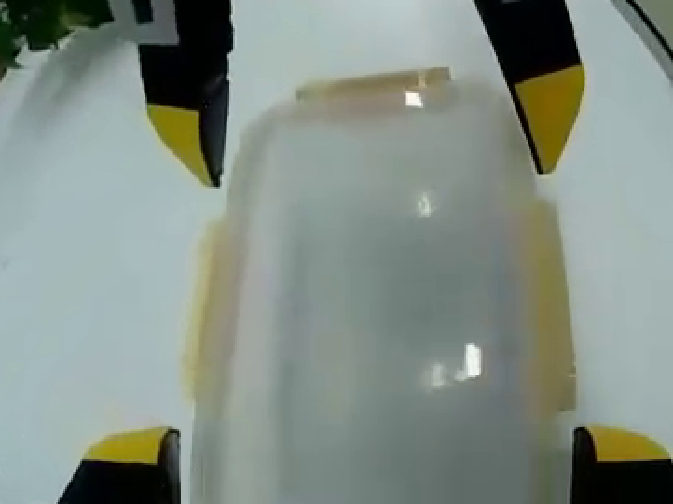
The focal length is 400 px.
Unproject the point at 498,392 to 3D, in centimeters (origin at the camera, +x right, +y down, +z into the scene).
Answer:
(6.9, 6.2, 15.3)

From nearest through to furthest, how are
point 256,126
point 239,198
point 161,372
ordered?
point 161,372 < point 239,198 < point 256,126

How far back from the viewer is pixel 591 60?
0.203m

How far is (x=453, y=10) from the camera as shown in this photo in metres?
0.255

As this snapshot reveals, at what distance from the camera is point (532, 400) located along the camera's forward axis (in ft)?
0.483

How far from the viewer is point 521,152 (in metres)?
0.193

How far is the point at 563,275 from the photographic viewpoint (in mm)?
163

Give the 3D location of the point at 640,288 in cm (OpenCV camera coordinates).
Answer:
(14.3, 1.8, 14.7)

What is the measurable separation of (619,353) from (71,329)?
1.138 ft

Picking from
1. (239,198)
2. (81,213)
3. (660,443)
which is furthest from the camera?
(81,213)

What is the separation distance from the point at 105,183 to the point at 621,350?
37.7 centimetres

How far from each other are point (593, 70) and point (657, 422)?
0.217m

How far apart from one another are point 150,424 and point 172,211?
0.137 meters

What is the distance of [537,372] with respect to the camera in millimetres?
151

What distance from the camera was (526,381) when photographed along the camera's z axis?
151mm

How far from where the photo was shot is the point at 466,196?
193 millimetres

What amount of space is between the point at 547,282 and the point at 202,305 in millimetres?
182

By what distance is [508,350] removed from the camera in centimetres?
15.9

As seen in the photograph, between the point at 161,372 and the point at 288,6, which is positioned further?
the point at 288,6

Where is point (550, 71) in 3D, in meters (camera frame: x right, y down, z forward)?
(0.055, -0.048, 0.085)

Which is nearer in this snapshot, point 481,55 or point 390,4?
point 481,55

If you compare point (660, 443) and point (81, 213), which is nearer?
point (660, 443)

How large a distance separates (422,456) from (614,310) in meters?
0.111
